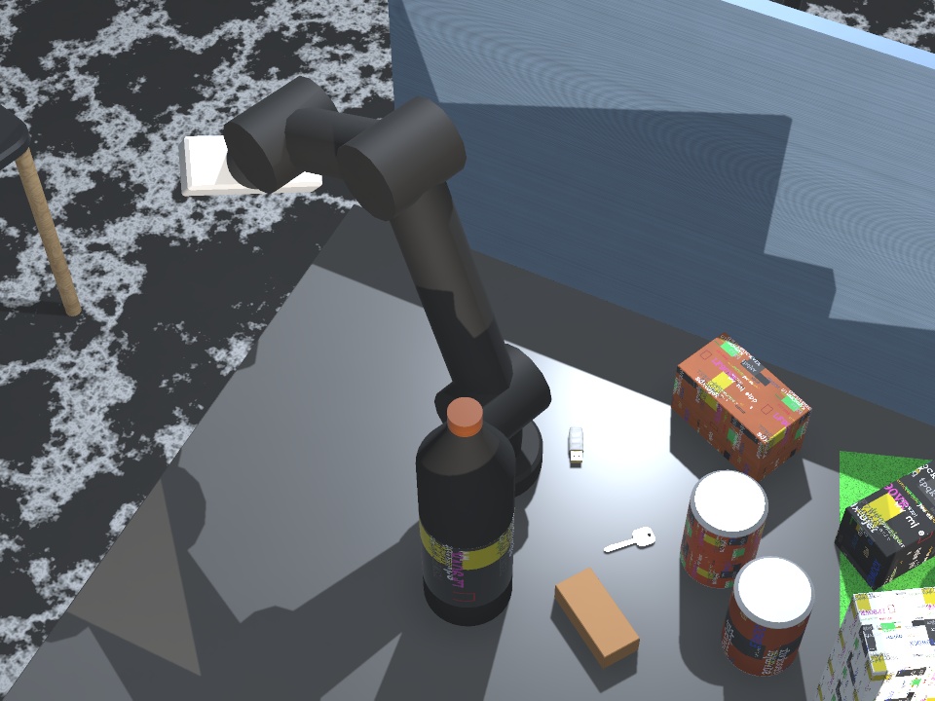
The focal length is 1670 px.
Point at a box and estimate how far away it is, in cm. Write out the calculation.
Pixel: (739, 407)
Edge pixels: (687, 358), (792, 455)
Size in the image = √((792 − 687)² + (455 − 358)²) = 143 px
True size ≈ 14.8 cm
Distance from the camera = focal length × true size ÷ size in the image = 1670 × 14.8 ÷ 143 = 172.8 cm
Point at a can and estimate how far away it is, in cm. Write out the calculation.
Pixel: (766, 615)
Edge pixels: (729, 603), (805, 628)
Size in the image = √((805 − 729)² + (628 − 603)²) = 80 px
True size ≈ 7.1 cm
Distance from the camera = focal length × true size ÷ size in the image = 1670 × 7.1 ÷ 80 = 148.2 cm
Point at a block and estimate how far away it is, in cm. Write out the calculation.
Pixel: (596, 617)
Edge pixels: (570, 577), (624, 657)
Size in the image = √((624 − 570)² + (657 − 577)²) = 97 px
True size ≈ 9.3 cm
Distance from the camera = focal length × true size ÷ size in the image = 1670 × 9.3 ÷ 97 = 160.1 cm
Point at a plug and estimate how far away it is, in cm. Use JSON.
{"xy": [576, 444], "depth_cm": 173.6}
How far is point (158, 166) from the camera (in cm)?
322.5
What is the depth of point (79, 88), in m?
3.351
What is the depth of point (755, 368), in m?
1.706
